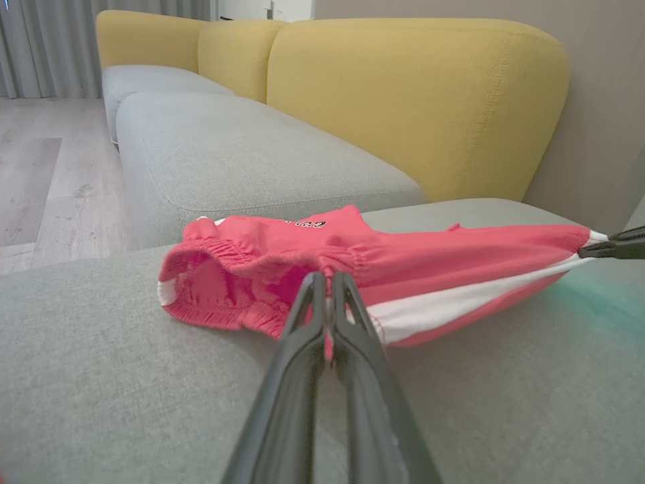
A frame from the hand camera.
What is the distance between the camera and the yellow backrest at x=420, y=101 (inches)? 30.7 inches.
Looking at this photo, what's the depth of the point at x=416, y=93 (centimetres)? 79.2 centimetres.
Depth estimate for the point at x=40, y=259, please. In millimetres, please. 855 millimetres.
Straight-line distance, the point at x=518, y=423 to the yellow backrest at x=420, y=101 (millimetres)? 748 millimetres.
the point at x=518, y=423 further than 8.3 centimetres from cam Yes.
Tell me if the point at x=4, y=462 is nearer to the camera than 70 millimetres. No.
